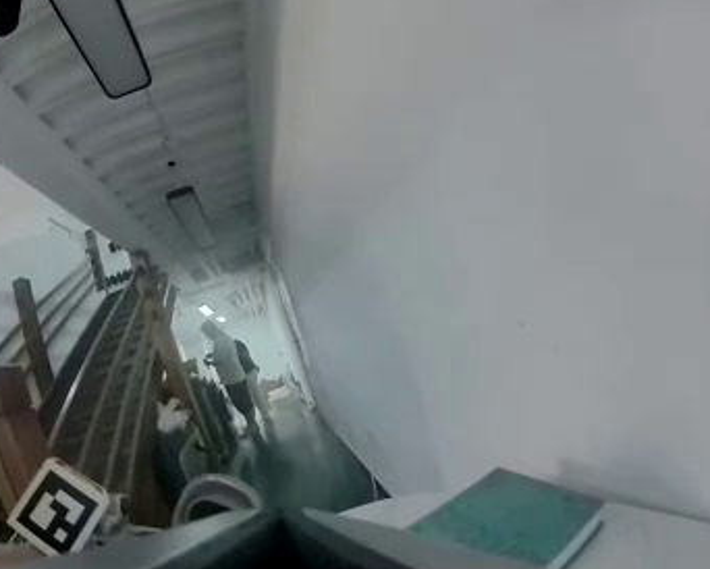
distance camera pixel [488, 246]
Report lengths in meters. Approx. 0.523 m
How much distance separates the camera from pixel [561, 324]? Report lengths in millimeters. Approx. 415 mm
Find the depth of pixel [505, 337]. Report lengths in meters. Approx. 0.531 m
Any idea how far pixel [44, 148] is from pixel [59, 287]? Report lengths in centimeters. Approx. 303.9 cm
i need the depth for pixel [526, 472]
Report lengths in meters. Approx. 0.513 m
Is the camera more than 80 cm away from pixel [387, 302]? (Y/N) Y
